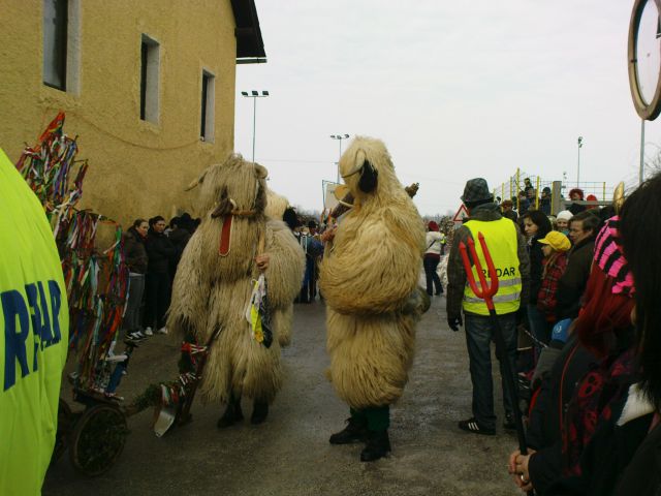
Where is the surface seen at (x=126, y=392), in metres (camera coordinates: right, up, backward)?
(-1.96, -1.39, -5.87)

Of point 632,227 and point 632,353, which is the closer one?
point 632,227

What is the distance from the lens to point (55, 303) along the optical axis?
167cm

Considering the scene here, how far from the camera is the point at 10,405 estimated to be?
4.61 feet

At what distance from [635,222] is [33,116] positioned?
8281 millimetres

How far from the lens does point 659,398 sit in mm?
1223

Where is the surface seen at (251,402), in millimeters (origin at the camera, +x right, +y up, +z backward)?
(-719, -1405, -5559)

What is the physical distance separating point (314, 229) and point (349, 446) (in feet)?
43.5

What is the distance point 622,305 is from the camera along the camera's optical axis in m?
1.71

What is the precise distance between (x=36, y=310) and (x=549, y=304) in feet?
16.5

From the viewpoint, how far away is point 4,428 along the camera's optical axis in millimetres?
1384

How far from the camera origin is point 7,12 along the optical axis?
24.3 ft

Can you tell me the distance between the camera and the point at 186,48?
12.4 m

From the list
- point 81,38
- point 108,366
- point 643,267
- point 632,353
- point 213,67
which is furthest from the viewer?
point 213,67

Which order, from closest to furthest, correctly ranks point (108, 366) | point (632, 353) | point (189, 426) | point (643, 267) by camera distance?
point (643, 267) → point (632, 353) → point (108, 366) → point (189, 426)

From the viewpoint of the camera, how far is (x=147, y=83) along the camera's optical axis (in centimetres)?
1130

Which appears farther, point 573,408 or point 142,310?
point 142,310

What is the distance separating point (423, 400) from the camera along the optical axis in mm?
5664

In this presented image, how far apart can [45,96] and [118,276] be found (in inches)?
218

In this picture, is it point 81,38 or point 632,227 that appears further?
point 81,38

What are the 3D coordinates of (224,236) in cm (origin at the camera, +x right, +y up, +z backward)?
(-83, 9, -477)

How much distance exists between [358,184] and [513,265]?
143 cm

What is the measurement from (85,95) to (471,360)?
7.16m
